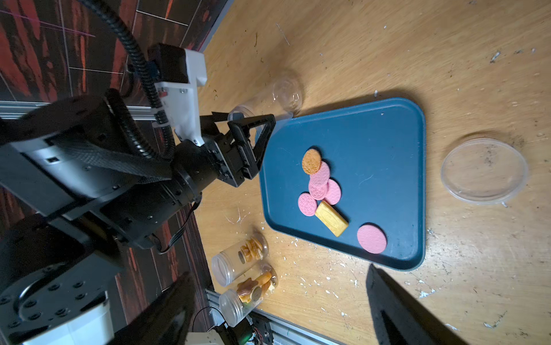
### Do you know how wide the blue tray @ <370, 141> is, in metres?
0.304

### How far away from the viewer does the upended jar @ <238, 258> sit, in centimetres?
43.7

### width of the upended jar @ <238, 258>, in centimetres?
6.4

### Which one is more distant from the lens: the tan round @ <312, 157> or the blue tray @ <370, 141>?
tan round

